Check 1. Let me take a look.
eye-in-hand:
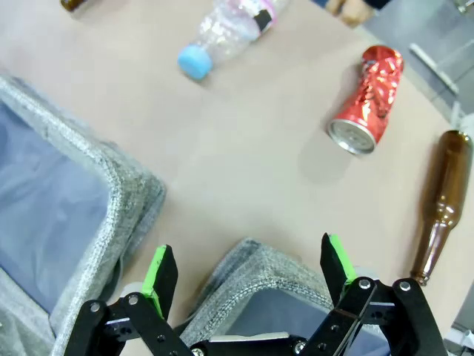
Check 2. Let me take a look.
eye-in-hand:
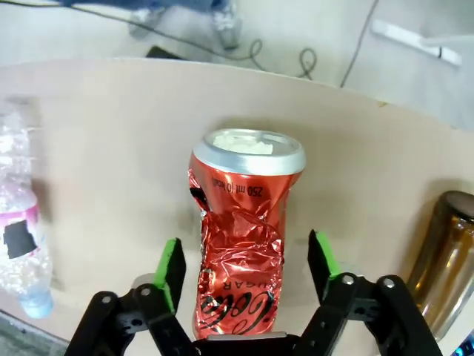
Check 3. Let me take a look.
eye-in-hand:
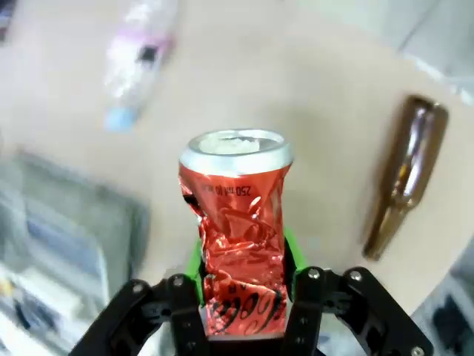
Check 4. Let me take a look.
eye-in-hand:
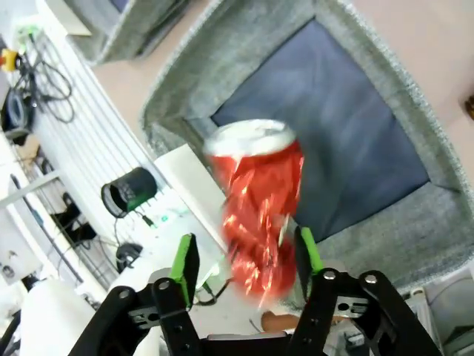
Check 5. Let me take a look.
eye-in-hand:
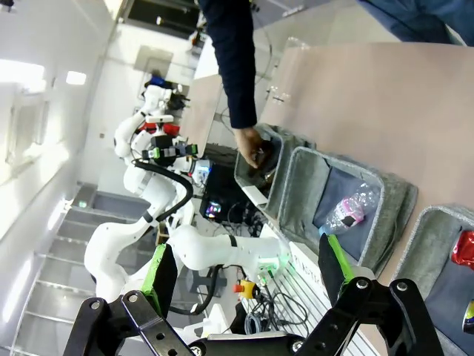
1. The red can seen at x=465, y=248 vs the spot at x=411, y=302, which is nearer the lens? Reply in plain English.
Of the red can seen at x=465, y=248 and the spot at x=411, y=302, the shallower in depth is the spot at x=411, y=302.
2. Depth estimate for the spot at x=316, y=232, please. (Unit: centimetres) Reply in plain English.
The spot at x=316, y=232 appears at a camera distance of 65.6cm.
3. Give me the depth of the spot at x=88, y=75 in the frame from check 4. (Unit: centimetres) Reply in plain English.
The range from the camera to the spot at x=88, y=75 in the frame from check 4 is 54.0cm.
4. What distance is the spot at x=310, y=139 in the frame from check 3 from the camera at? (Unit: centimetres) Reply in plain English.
From where the picture was taken, the spot at x=310, y=139 in the frame from check 3 is about 28.2cm away.
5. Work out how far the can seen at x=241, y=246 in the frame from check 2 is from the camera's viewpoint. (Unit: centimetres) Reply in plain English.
The z-distance from the camera to the can seen at x=241, y=246 in the frame from check 2 is 11.4cm.
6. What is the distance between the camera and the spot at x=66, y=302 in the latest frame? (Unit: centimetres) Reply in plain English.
Seen from the camera, the spot at x=66, y=302 in the latest frame lies at a depth of 248.1cm.
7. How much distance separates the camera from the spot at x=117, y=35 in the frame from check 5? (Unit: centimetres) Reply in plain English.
The distance between the lens and the spot at x=117, y=35 in the frame from check 5 is 433.6cm.
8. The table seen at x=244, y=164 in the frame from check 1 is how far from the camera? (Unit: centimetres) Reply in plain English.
The table seen at x=244, y=164 in the frame from check 1 lies at roughly 25.7cm from the camera.
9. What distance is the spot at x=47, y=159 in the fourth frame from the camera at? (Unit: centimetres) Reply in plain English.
By my estimate, the spot at x=47, y=159 in the fourth frame is 74.7cm from the camera.
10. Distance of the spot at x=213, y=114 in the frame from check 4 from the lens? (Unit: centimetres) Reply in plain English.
Along the camera's viewing axis, the spot at x=213, y=114 in the frame from check 4 is 30.8cm out.
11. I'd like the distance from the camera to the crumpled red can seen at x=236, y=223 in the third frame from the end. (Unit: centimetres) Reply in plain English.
The depth of the crumpled red can seen at x=236, y=223 in the third frame from the end is 11.8cm.
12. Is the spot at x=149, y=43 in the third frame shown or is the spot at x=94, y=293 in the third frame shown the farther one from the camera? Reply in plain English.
Of the spot at x=149, y=43 in the third frame shown and the spot at x=94, y=293 in the third frame shown, the camera is farther from the spot at x=94, y=293 in the third frame shown.
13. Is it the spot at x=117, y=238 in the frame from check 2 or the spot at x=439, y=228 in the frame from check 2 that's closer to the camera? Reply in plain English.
Comparing the spot at x=117, y=238 in the frame from check 2 with the spot at x=439, y=228 in the frame from check 2, the nearer to the camera is the spot at x=439, y=228 in the frame from check 2.
